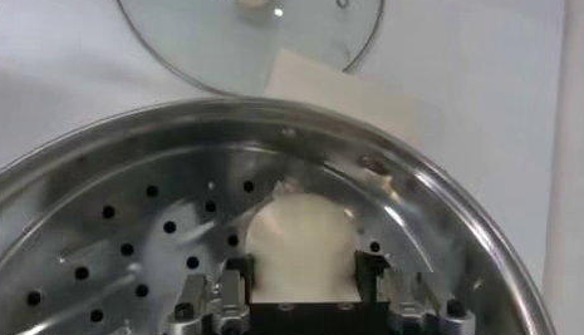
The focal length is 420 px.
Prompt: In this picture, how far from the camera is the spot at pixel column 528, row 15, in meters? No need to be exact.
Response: 0.50 m

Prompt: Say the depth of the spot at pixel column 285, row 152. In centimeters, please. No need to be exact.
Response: 23 cm

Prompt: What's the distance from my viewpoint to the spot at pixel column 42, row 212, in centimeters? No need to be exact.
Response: 20 cm

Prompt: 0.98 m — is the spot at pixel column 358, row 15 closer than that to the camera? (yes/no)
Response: yes

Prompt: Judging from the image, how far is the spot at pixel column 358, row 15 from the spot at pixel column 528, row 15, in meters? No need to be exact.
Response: 0.22 m

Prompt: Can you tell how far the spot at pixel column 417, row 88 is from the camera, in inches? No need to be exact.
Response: 18 in

